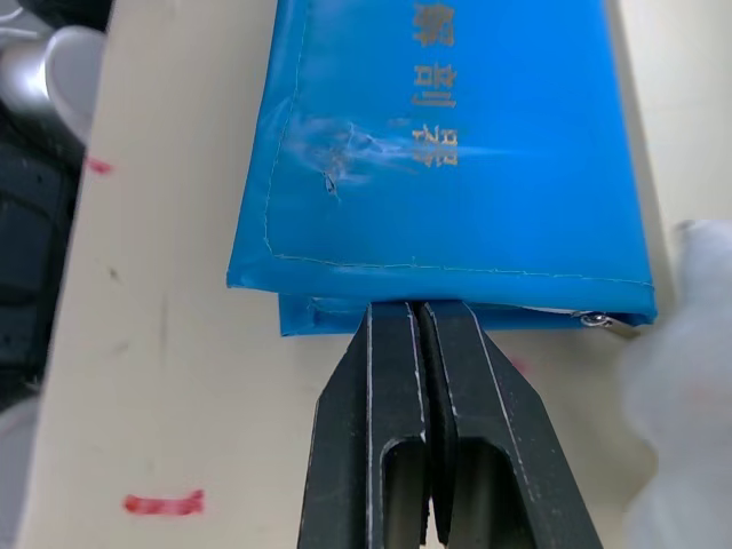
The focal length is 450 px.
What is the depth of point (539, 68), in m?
0.118
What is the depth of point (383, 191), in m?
0.101
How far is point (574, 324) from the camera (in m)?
0.099
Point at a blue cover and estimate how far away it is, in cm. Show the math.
Pixel: (440, 157)
Endpoints: (250, 168), (629, 157)
Size in pixels = √((629 − 250)² + (168 − 157)²) = 379 px
Real size ≈ 9.4 cm
Depth = focal length × real size / size in pixels = 450 × 9.4 / 379 = 11.2 cm
